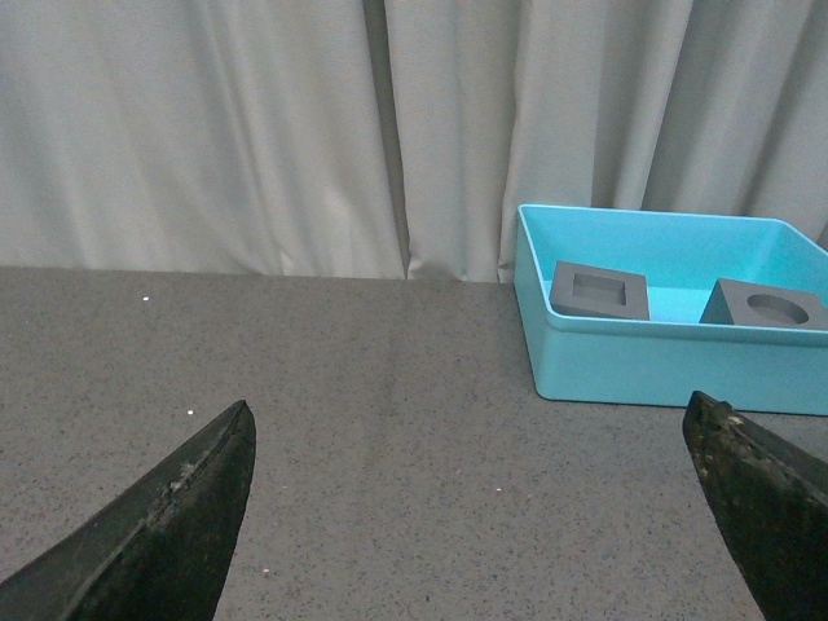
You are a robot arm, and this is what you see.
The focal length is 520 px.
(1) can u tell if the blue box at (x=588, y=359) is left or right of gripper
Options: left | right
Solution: right
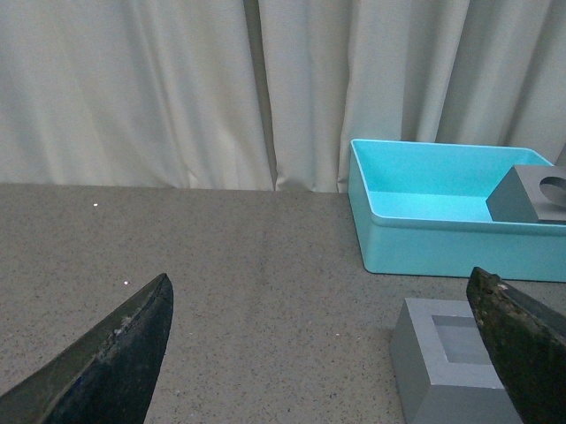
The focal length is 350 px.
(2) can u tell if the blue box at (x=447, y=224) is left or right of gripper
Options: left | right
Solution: right
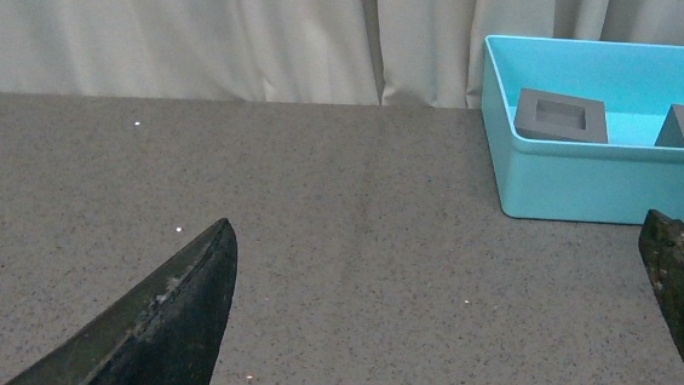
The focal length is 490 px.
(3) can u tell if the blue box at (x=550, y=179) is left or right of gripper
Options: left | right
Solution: right
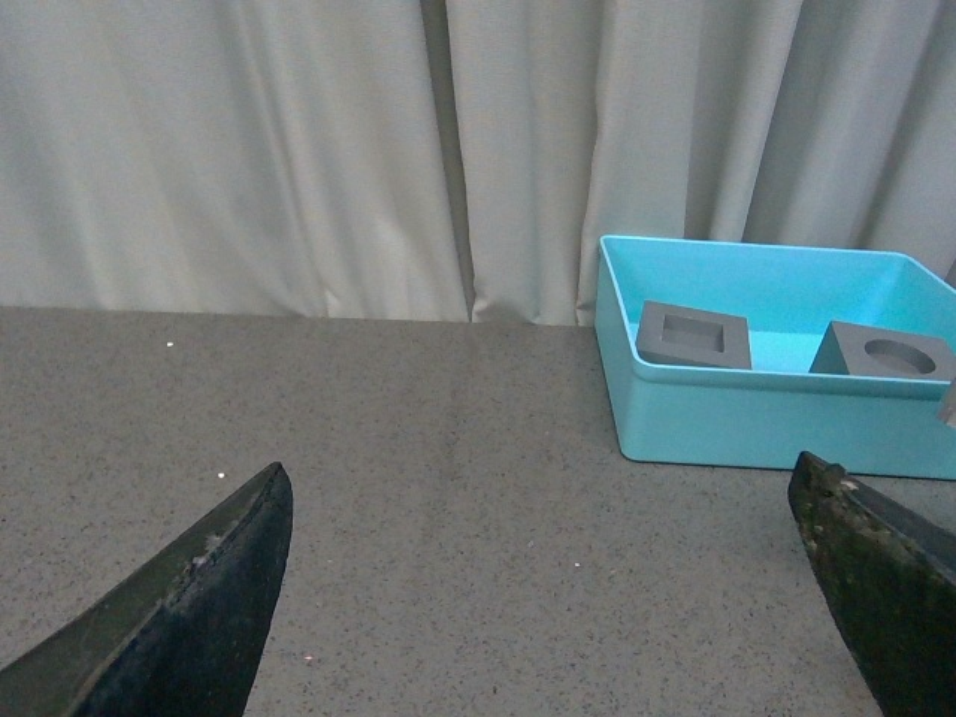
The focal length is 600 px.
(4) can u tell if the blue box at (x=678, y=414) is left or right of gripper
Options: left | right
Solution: right
